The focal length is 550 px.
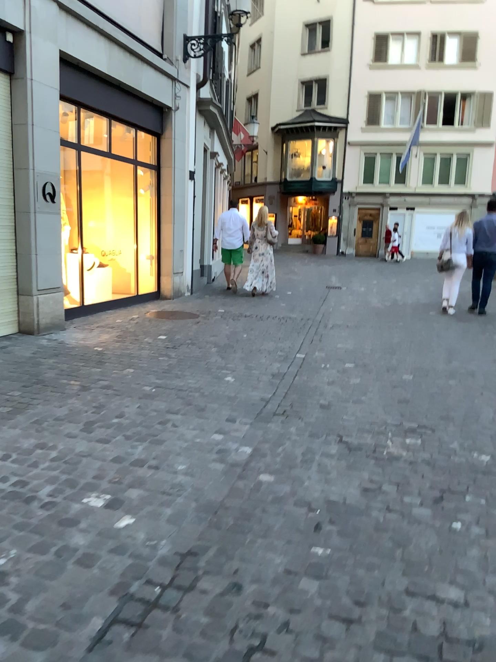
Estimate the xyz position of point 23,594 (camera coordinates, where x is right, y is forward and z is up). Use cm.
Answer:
(-80, 195, -96)

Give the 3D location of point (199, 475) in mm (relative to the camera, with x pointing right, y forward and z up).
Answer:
(-256, 2928, -811)

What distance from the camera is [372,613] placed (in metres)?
1.88

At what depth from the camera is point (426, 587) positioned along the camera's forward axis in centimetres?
202

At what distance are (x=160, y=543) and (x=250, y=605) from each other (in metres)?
0.54

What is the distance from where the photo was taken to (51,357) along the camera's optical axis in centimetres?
495

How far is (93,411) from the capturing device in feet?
12.4

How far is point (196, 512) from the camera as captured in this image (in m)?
2.56

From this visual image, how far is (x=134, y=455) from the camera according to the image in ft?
10.3

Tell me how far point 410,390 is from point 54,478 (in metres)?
2.81

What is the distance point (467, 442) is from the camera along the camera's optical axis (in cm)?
340

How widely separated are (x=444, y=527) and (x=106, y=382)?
9.29 feet

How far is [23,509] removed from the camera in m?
2.50

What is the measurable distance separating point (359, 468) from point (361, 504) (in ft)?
1.33

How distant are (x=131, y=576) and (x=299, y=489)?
1.01 metres

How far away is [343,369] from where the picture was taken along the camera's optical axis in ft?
16.4

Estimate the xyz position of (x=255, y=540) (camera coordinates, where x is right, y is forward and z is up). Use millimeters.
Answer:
(37, 2328, -919)
